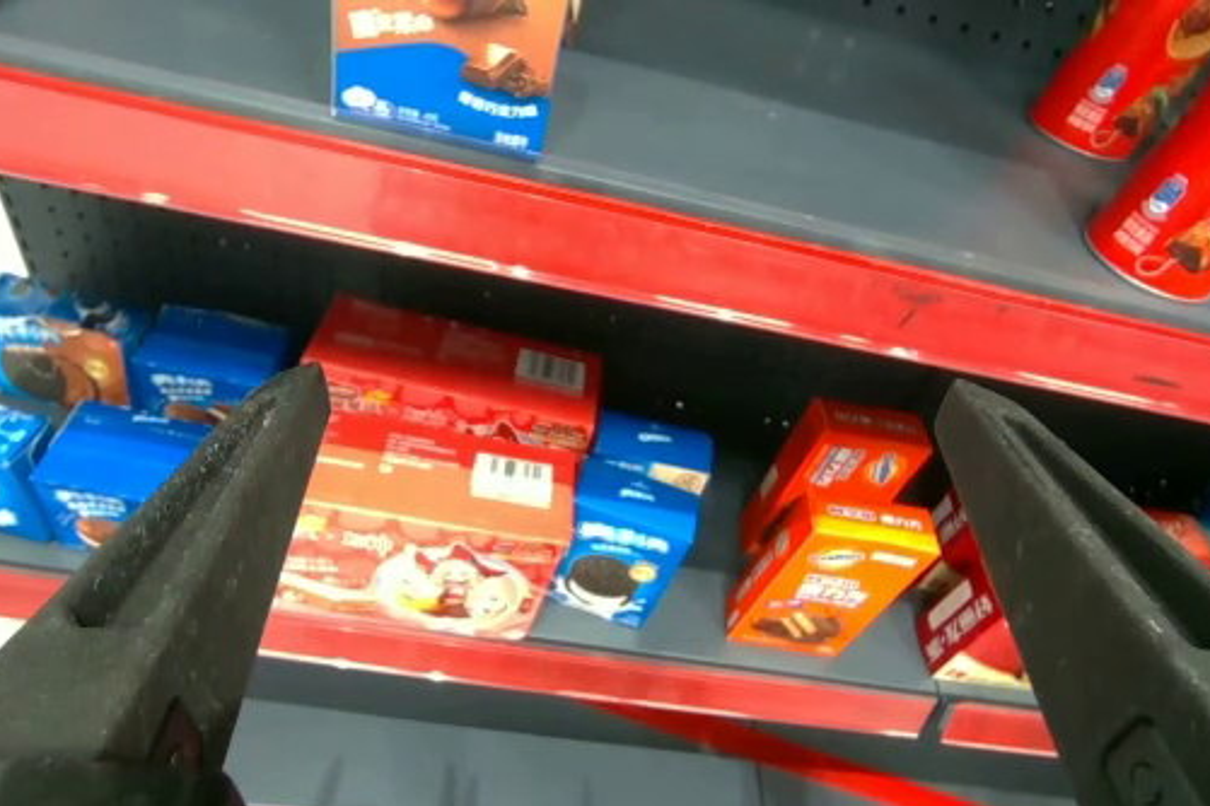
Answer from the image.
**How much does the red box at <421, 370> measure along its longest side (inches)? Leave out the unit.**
9.1

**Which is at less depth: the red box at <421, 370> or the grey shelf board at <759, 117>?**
grey shelf board

